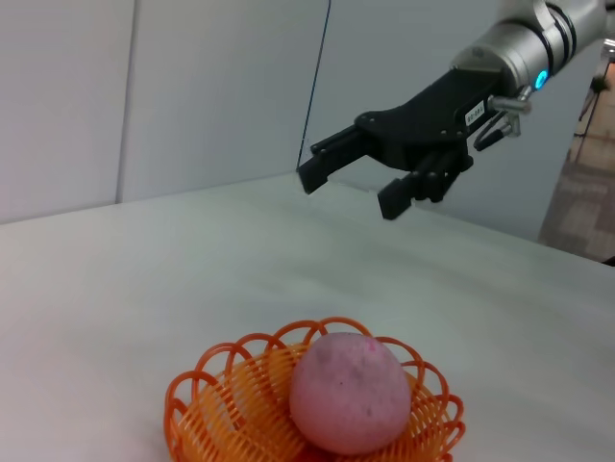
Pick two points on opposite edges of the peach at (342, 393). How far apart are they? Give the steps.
Actual span ≈ 6.2 cm
Edges: (290, 393), (410, 393)
Apparent span = 410 - 290 = 120 px
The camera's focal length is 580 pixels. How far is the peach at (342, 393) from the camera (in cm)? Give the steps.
Depth = focal length · actual span / apparent span = 580 · 6.2 / 120 = 30.0 cm
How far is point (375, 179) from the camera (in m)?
0.925
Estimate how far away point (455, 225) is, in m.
0.830
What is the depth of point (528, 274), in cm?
67.4
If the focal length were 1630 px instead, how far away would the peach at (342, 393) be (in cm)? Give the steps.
Depth = focal length · actual span / apparent span = 1630 · 6.2 / 120 = 84.2 cm
